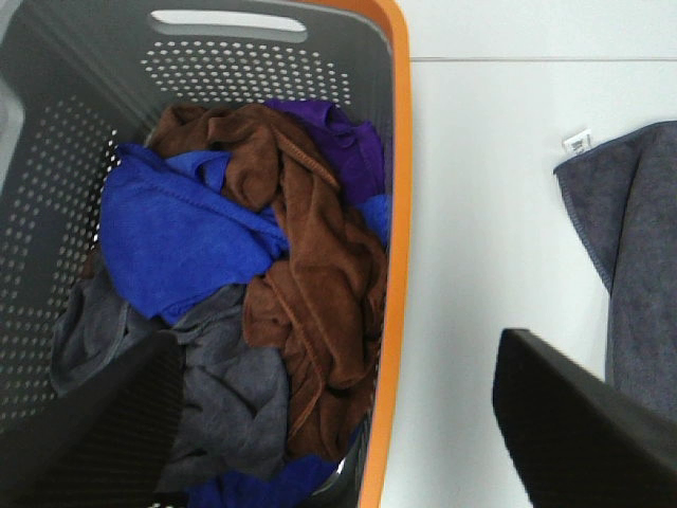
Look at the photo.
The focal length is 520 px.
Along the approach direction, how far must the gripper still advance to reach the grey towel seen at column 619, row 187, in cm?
Something like 34.2 cm.
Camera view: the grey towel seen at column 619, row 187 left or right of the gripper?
Right, as far as I can tell.
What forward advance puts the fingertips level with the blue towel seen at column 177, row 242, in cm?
27.7 cm ahead.
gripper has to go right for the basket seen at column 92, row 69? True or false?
false
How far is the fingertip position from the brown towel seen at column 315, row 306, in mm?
Close to 258 mm.
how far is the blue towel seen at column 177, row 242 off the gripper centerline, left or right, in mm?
Probably 120 mm left.
